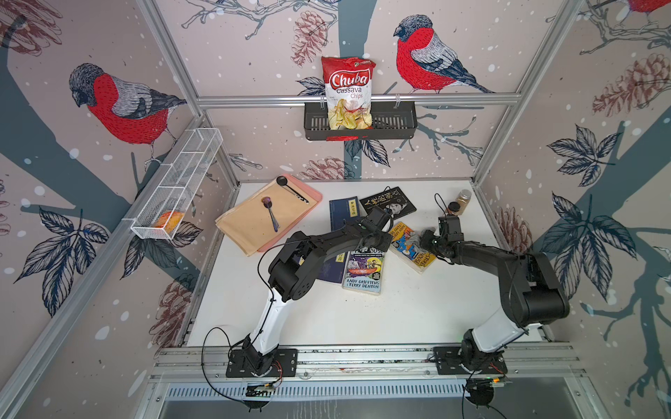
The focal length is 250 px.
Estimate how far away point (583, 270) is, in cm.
73.4
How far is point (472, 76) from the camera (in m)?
0.921
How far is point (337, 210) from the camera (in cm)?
110.7
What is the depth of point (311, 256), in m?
0.545
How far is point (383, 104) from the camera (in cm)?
93.3
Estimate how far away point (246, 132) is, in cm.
108.8
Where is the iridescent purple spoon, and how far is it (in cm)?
(266, 200), 114.6 cm
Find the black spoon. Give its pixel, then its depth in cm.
(282, 181), 122.0 cm
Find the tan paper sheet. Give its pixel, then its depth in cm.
(249, 225), 106.8 cm
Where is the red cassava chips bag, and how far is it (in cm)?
(350, 92), 83.0 cm
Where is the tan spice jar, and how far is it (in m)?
(463, 198), 1.032 m
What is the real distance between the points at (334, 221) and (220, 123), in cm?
62.1
